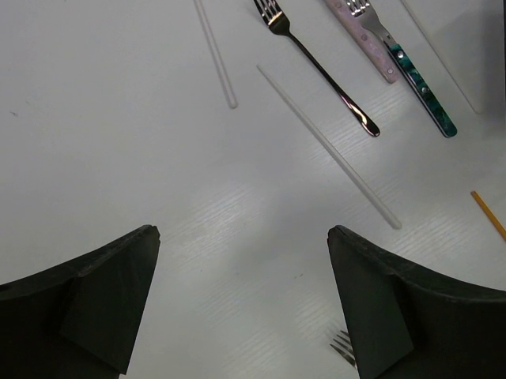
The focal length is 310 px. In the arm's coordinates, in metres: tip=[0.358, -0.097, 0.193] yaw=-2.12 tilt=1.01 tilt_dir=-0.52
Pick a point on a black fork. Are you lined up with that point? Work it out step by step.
Black fork: pixel (277, 20)
Where the gripper would land, going straight down: (259, 230)
Gap right in the image ~ 0.023 m
Gap up in the image ~ 0.231 m
Image right, in the arm's axes = (cos(yaw), sin(yaw)) = (cos(-2.12), sin(-2.12)) = (-0.522, -0.853)
Image up, in the arm's axes = (-sin(yaw), cos(yaw)) = (0.853, -0.522)
Move = gap right * image right + gap up * image up = 0.023 * (-0.522, -0.853) + 0.231 * (0.853, -0.522) = (0.185, -0.140) m
Goal = tip + move = (0.358, -0.097) + (0.185, -0.140) = (0.543, -0.237) m
Distance to move = sqrt(0.185**2 + (-0.140)**2) = 0.232 m
Lined up (within 0.02 m)? 0.232 >= 0.02, so no
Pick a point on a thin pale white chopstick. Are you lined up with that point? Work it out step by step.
Thin pale white chopstick: pixel (385, 212)
Where the gripper would land, going straight down: (259, 230)
Gap right in the image ~ 0.131 m
Gap up in the image ~ 0.017 m
Image right, in the arm's axes = (cos(yaw), sin(yaw)) = (cos(-2.12), sin(-2.12)) = (-0.522, -0.853)
Image up, in the arm's axes = (-sin(yaw), cos(yaw)) = (0.853, -0.522)
Move = gap right * image right + gap up * image up = 0.131 * (-0.522, -0.853) + 0.017 * (0.853, -0.522) = (-0.054, -0.121) m
Goal = tip + move = (0.358, -0.097) + (-0.054, -0.121) = (0.304, -0.218) m
Distance to move = sqrt((-0.054)**2 + (-0.121)**2) = 0.133 m
Lined up (within 0.02 m)? 0.133 >= 0.02, so no
